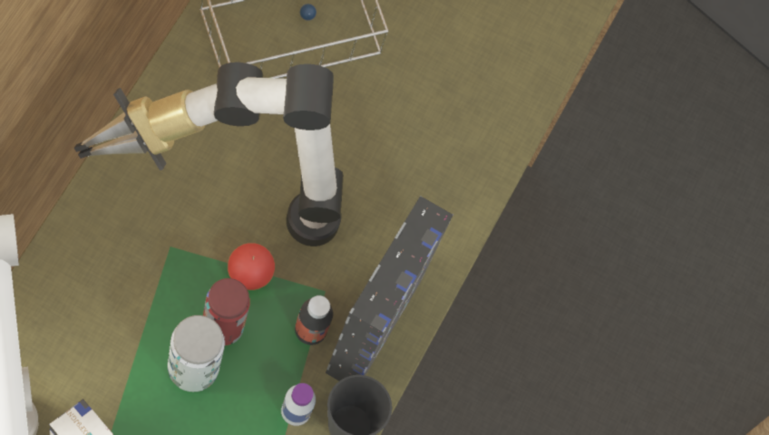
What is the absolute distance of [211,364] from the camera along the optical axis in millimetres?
2650

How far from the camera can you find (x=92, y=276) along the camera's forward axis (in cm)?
279.9

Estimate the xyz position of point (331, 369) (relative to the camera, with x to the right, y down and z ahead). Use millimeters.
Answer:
(-77, 219, 2768)

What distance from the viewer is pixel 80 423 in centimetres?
262.1

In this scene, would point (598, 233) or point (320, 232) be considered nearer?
point (320, 232)

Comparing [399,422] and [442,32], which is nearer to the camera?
[442,32]

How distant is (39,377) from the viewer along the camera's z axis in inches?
107.60

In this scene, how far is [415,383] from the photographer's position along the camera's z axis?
3807mm

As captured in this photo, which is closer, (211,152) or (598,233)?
(211,152)

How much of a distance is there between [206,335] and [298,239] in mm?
275

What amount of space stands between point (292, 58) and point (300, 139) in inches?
14.90

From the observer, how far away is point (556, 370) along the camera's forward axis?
3861mm

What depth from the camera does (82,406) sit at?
103.56 inches

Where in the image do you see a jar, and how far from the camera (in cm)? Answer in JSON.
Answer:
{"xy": [228, 307], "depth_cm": 267.0}

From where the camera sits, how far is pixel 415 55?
300.8 centimetres

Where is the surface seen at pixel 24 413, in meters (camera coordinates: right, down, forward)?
(-0.413, 0.225, 2.195)

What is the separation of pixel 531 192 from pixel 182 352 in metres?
1.506

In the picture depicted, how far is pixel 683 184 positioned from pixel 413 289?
1465 mm
